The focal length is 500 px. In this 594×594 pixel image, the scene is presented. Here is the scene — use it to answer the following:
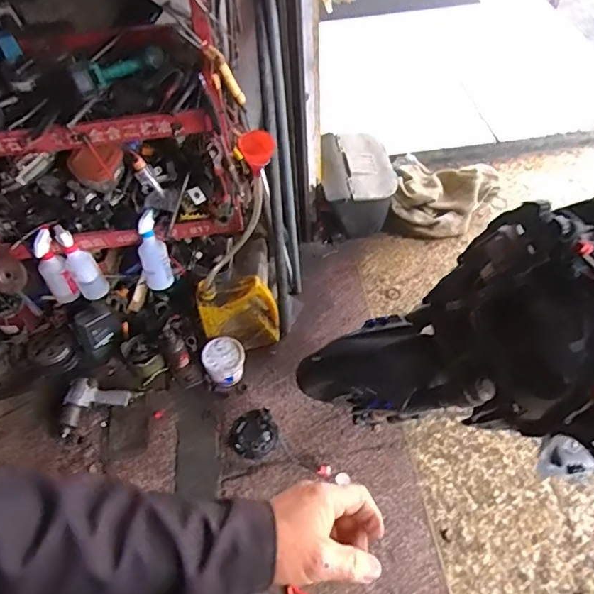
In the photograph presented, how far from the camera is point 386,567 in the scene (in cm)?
124.2

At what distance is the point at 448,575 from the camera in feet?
4.029

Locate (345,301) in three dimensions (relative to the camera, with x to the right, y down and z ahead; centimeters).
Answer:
(16.6, 1.7, 171.1)

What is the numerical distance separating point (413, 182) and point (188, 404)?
1.118 meters

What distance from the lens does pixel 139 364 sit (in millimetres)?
1505

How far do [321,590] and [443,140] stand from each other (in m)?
2.275

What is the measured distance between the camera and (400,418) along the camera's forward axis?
1160mm

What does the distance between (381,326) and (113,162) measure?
0.800 meters

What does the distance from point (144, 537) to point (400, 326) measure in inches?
33.27

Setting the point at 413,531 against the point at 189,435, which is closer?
the point at 413,531

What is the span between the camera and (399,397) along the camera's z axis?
42.85 inches

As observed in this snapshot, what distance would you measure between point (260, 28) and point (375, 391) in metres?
0.938

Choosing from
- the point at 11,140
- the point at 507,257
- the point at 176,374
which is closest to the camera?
the point at 507,257

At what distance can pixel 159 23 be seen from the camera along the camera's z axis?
4.176 feet

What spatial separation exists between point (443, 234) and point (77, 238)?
124.0 cm

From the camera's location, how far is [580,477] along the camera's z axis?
4.488 feet

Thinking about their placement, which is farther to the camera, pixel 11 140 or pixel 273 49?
pixel 273 49

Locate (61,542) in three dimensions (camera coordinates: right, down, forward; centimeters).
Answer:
(-15.5, 16.2, 33.3)

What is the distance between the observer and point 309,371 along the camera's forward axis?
1.183 metres

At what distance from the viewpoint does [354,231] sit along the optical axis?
6.018 ft

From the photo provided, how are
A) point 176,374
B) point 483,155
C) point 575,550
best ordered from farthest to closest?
point 483,155 → point 176,374 → point 575,550

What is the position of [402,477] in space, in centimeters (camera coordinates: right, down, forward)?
(28.6, 49.0, 136.6)

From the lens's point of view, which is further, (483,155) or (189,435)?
(483,155)
